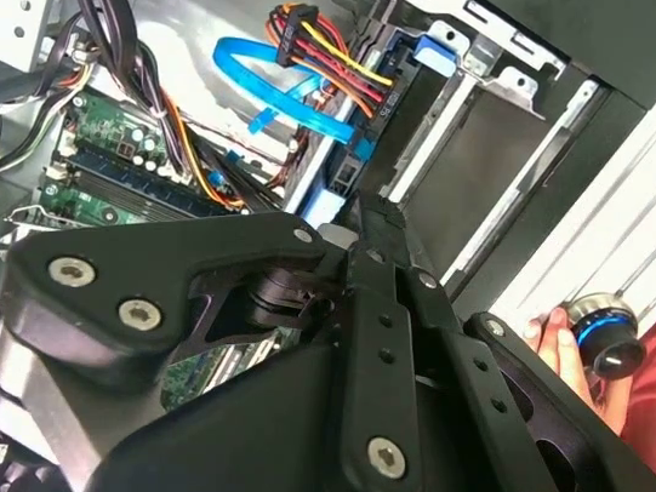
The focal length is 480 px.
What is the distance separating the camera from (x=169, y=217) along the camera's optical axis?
0.362 metres

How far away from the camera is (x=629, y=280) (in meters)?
0.435

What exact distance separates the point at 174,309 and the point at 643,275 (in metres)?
0.478

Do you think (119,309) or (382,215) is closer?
(119,309)

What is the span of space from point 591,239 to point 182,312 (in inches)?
16.65

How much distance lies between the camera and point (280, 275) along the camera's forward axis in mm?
109

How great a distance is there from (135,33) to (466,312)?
20.3 cm

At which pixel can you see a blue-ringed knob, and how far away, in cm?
(604, 337), 41.2 cm

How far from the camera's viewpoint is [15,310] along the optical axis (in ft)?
0.216

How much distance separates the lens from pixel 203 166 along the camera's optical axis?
1.009 ft

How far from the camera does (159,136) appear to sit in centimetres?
33.9

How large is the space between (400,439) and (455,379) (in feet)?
0.086

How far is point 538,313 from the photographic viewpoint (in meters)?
0.448

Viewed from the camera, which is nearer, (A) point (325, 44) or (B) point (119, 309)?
(B) point (119, 309)

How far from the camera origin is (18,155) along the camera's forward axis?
337mm

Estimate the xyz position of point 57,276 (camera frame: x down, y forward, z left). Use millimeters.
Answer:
(4, 68, 38)

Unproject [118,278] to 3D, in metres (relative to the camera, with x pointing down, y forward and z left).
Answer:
(0.005, 0.074, 0.032)

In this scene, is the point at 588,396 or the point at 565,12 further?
the point at 588,396
